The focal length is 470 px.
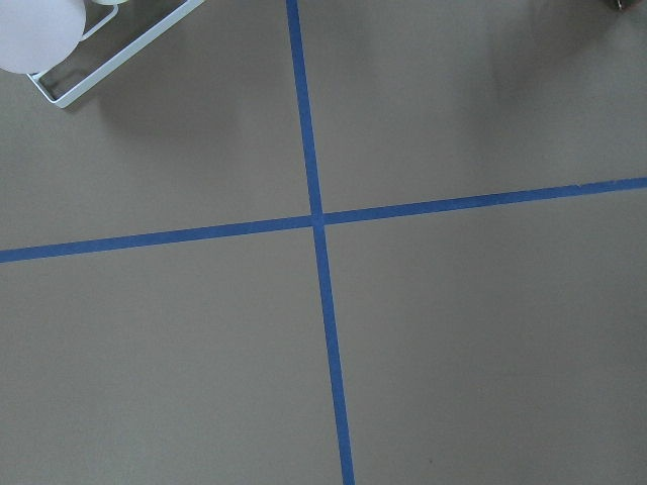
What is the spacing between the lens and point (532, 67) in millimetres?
415

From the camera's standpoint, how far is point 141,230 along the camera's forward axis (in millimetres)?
399

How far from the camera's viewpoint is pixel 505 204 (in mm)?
413

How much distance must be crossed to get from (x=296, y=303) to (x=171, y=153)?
16.7 centimetres

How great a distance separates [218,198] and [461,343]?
24.4 centimetres

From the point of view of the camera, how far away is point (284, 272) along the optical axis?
1.324 ft

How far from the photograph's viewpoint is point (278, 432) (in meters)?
0.402

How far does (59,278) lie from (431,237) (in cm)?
31.8

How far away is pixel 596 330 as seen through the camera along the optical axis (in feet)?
1.362

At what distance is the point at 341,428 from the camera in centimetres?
40.5

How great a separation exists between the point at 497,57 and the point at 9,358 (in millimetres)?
492

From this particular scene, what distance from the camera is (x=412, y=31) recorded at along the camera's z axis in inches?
16.15

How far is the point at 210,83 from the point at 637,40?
1.250 ft

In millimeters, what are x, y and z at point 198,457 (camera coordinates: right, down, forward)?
(-106, 180, 399)

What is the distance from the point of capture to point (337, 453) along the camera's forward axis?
15.91 inches

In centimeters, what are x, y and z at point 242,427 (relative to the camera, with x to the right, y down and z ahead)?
(-7.0, 15.6, 40.1)

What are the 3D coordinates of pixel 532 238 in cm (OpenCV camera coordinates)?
(18.3, -0.6, 41.4)

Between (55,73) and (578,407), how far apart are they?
0.533 m
